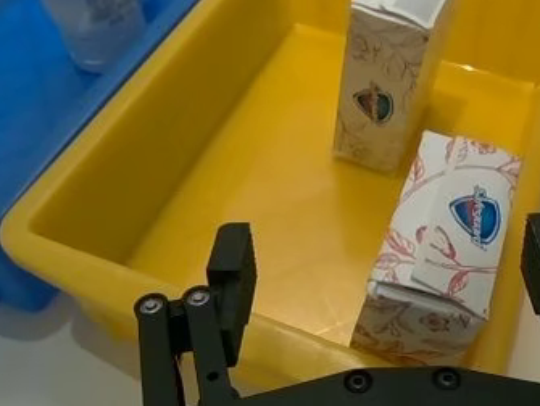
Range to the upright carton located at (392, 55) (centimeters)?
Approximately 25.8 centimeters.
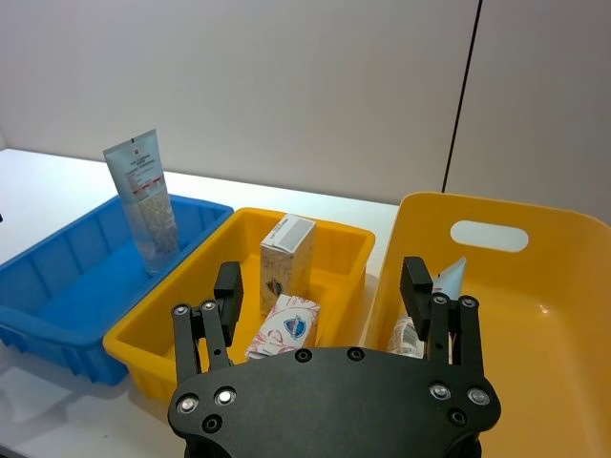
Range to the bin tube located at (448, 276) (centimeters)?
Approximately 39.2 centimeters.
